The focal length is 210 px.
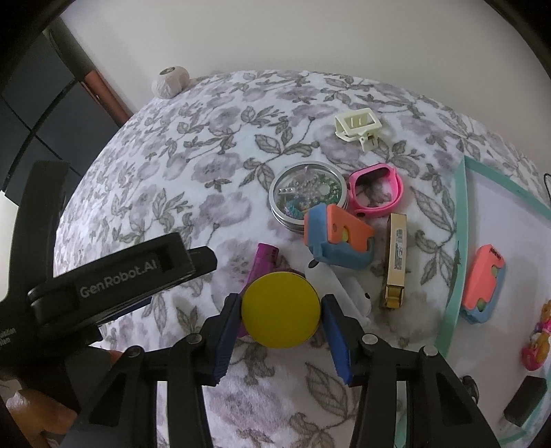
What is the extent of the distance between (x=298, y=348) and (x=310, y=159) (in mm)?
193

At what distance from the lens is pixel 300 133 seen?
24.5cm

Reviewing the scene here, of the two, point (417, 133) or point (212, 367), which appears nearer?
point (212, 367)

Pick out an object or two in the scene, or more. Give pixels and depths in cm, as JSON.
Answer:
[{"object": "gold box", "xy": [396, 258], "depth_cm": 14.6}, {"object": "magenta comb", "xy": [263, 258], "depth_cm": 18.0}, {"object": "orange-and-blue block", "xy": [339, 238], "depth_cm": 12.7}, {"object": "pink watch case", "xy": [377, 189], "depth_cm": 19.1}, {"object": "cream clip", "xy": [357, 128], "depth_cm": 20.2}, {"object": "round yellow disc", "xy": [280, 311], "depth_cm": 10.7}]

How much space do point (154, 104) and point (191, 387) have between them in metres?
0.726

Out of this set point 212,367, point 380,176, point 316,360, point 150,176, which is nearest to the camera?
point 212,367

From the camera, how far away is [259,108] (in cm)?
29.2

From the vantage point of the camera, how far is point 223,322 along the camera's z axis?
0.278ft

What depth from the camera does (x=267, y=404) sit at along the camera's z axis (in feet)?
0.463

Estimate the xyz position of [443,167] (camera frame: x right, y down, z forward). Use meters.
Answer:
(0.192, -0.089, 0.181)

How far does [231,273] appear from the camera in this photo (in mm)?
194

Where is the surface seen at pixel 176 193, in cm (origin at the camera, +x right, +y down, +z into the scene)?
(-13.9, -6.7, 25.7)

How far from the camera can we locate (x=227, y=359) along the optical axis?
2.94 inches

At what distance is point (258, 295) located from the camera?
109 mm

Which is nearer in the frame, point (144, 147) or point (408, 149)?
point (408, 149)

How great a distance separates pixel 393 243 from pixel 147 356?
17.3cm

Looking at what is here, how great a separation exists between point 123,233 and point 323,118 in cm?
33.6

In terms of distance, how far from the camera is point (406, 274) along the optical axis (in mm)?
156
